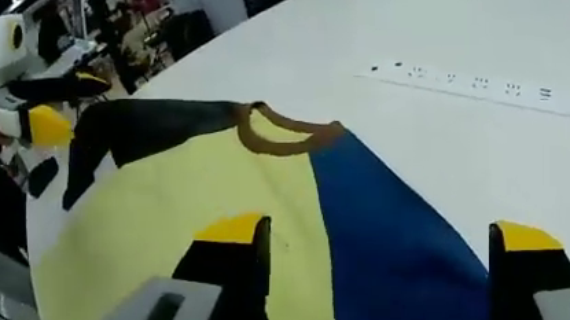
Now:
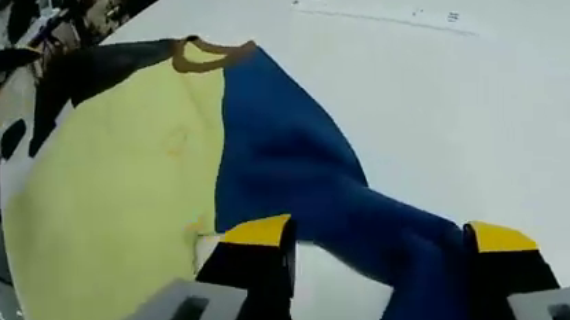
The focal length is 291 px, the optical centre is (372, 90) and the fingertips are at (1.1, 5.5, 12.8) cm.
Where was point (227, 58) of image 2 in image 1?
[310, 140]
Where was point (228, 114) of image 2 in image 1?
[329, 220]
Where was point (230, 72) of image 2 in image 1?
[318, 159]
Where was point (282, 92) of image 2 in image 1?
[392, 196]
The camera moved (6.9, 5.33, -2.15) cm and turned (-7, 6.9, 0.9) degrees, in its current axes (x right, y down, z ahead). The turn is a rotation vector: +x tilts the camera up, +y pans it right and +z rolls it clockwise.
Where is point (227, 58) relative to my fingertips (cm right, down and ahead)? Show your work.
Match in image 1: (310, 140)
Lens distortion: too large to triangulate
Depth ≈ 29.6 cm
Right of the camera ≈ -16.3 cm
Down from the camera ≈ -3.6 cm
Offset = (right, down, depth) - fingertips = (-16.3, -3.6, 29.6) - (1.1, 5.5, 12.8) = (-17.4, -9.1, 16.8) cm
Between the fingers? no
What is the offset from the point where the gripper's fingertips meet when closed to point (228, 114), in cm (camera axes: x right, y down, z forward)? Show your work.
Match in image 1: (329, 220)
Lens distortion: too large to triangulate
Depth ≈ 22.8 cm
Right of the camera ≈ -12.4 cm
Down from the camera ≈ 2.1 cm
Offset = (right, down, depth) - fingertips = (-12.4, 2.1, 22.8) - (1.1, 5.5, 12.8) = (-13.5, -3.4, 10.0) cm
Between the fingers? no
